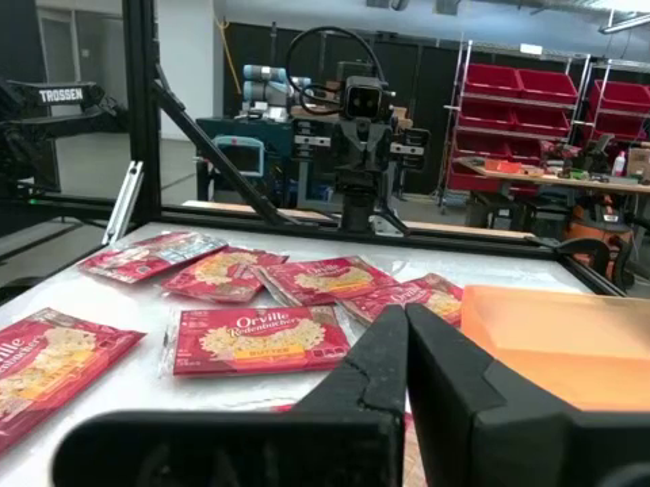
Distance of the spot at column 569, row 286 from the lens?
63.0 cm
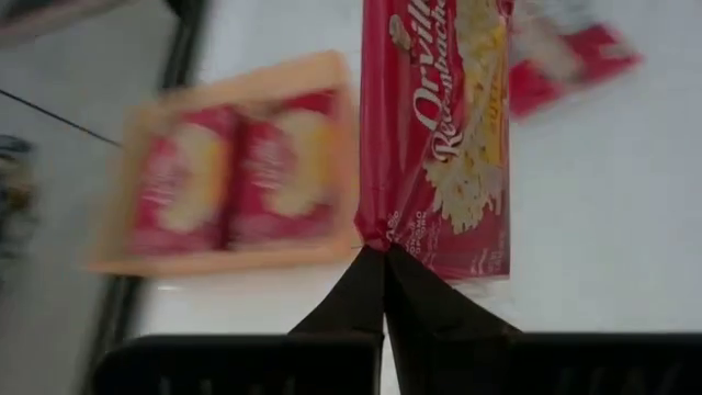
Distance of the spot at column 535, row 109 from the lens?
29.6 cm
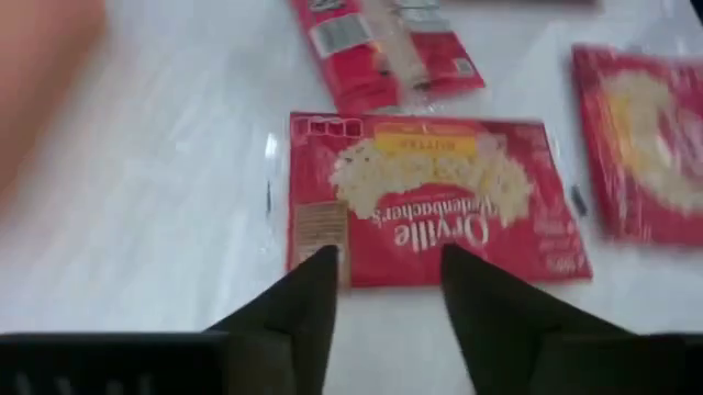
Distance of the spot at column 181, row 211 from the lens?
17.6 cm
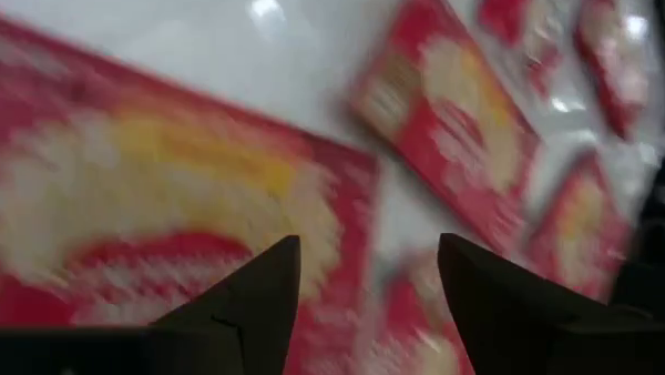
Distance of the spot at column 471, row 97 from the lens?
20.6 cm
